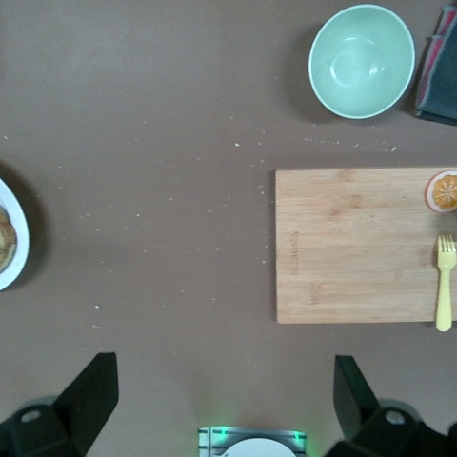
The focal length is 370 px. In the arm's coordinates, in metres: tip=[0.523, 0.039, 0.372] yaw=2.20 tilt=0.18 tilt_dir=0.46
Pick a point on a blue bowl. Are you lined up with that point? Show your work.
Blue bowl: at (362, 51)
Going straight down, the gripper lands at: (251, 194)
Error right in the picture ≈ 0.139 m
Error up in the picture ≈ 0.181 m
Picture right, in the arm's axes = (cos(yaw), sin(yaw)) = (cos(2.20), sin(2.20)) = (-0.589, 0.808)
Picture up, in the arm's axes = (-sin(yaw), cos(yaw)) = (-0.808, -0.589)
Move = error right × picture right + error up × picture up = 0.139 × (-0.589, 0.808) + 0.181 × (-0.808, -0.589) = (-0.228, 0.006) m
Goal = tip + move = (0.523, 0.039) + (-0.228, 0.006) = (0.295, 0.045) m
Distance to move = √((-0.228)² + 0.006²) = 0.228 m
Lined up (within 0.02 m)? 0.228 ≥ 0.02, so no
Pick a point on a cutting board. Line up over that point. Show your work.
Cutting board: at (358, 230)
Going straight down, the gripper lands at: (251, 194)
Error right in the picture ≈ 0.151 m
Error up in the picture ≈ -0.049 m
Picture right, in the arm's axes = (cos(yaw), sin(yaw)) = (cos(2.20), sin(2.20)) = (-0.589, 0.808)
Picture up, in the arm's axes = (-sin(yaw), cos(yaw)) = (-0.808, -0.589)
Move = error right × picture right + error up × picture up = 0.151 × (-0.589, 0.808) + (-0.049) × (-0.808, -0.589) = (-0.049, 0.151) m
Goal = tip + move = (0.523, 0.039) + (-0.049, 0.151) = (0.474, 0.190) m
Distance to move = √((-0.049)² + 0.151²) = 0.159 m
Lined up to begin with (within 0.02 m)? 0.159 ≥ 0.02, so no
